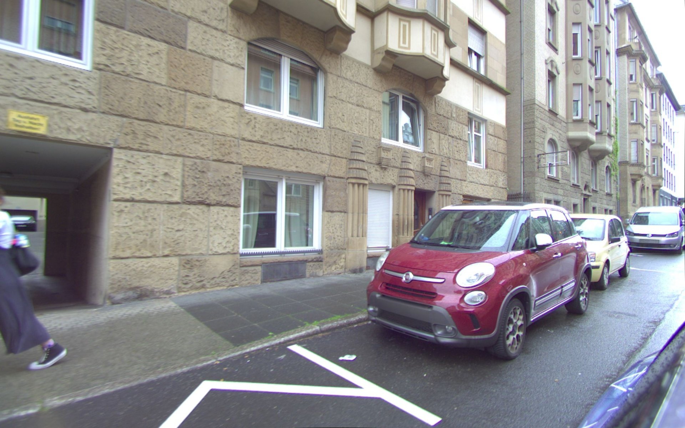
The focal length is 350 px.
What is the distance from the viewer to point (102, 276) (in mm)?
5779

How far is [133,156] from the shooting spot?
5.50 metres

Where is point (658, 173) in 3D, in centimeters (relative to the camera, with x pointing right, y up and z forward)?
(3286, 359, 3630)

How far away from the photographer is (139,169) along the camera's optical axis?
18.1ft

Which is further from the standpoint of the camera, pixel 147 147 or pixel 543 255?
pixel 147 147

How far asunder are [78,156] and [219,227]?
2.82 meters

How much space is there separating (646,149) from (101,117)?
39.4m

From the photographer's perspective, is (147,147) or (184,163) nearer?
(147,147)

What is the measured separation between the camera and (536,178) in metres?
16.0

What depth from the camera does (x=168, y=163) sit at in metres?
5.83

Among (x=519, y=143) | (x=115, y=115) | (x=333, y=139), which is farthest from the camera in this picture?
(x=519, y=143)

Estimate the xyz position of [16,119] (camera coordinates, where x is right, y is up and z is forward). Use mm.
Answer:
(-4181, 1136, 4608)

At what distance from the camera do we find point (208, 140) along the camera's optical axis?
6248 mm

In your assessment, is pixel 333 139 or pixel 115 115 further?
pixel 333 139

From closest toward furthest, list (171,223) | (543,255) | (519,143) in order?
1. (543,255)
2. (171,223)
3. (519,143)

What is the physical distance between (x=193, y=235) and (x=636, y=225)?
55.0 ft

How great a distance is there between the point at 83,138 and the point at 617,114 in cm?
3234

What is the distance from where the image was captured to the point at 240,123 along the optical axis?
6671 mm

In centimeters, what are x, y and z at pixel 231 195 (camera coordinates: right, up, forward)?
(-197, 26, 651)

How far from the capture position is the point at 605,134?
21259mm

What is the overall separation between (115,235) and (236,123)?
2.72 m

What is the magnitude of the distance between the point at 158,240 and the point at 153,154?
4.37 ft

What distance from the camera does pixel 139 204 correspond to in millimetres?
5531
